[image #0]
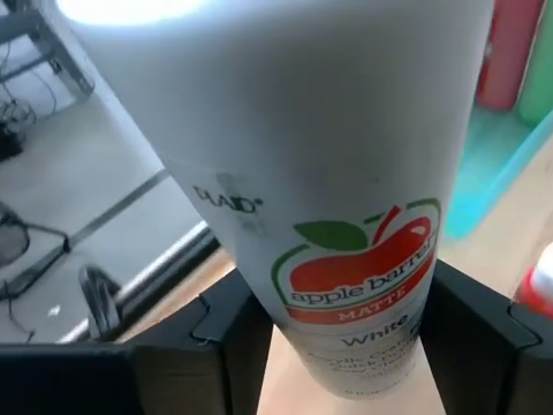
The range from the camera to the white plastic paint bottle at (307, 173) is 4.0 centimeters.
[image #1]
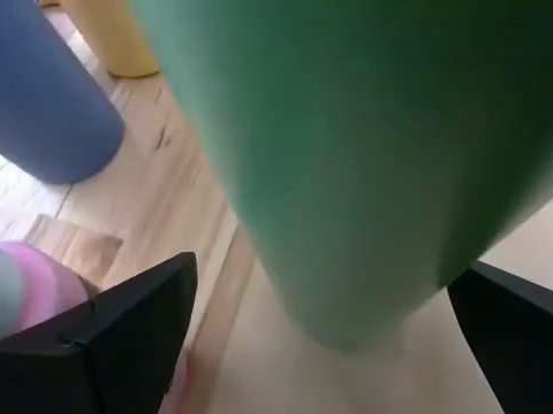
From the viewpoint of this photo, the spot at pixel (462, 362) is 13.0 centimeters away.
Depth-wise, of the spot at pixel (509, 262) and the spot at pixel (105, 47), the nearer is the spot at pixel (509, 262).
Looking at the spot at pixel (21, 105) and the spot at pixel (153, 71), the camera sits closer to the spot at pixel (21, 105).
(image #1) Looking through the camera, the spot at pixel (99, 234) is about 16.0 centimeters away.
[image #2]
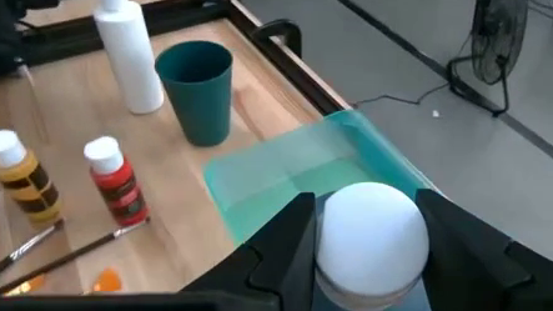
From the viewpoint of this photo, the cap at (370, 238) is 8.9 centimeters away.
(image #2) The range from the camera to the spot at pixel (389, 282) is 8.4 centimeters.
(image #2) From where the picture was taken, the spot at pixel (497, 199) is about 148.0 centimeters away.
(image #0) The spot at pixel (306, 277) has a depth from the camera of 5.7 centimeters.
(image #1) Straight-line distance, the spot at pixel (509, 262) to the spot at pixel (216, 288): 11.6 centimeters.
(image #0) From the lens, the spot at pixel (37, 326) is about 147.9 centimeters away.
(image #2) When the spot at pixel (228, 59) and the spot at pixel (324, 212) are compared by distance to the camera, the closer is the spot at pixel (324, 212).
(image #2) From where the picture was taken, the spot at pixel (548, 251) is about 132.1 centimeters away.
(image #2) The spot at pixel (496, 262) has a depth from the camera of 6.2 centimeters.
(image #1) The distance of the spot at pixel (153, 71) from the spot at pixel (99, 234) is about 8.8 centimeters.
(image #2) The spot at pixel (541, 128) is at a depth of 174.6 centimeters.
